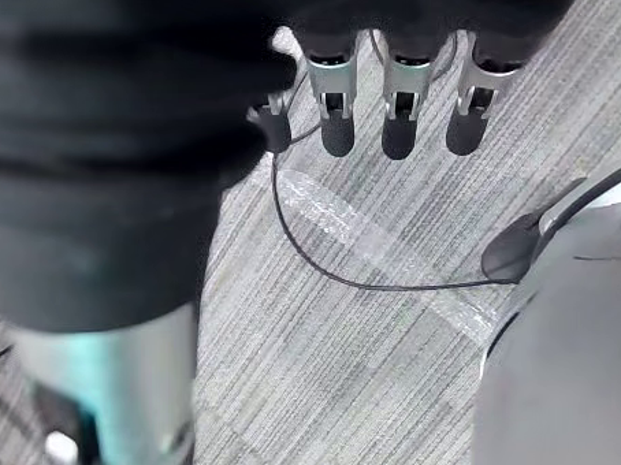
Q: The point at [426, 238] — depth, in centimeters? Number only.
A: 59
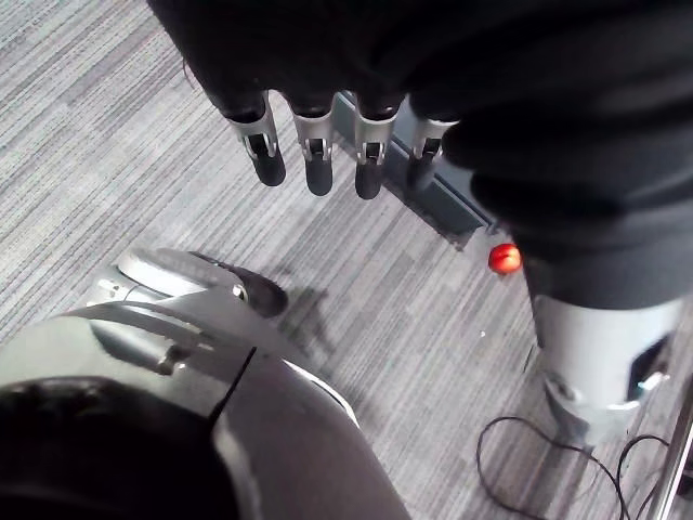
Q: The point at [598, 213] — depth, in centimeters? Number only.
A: 6
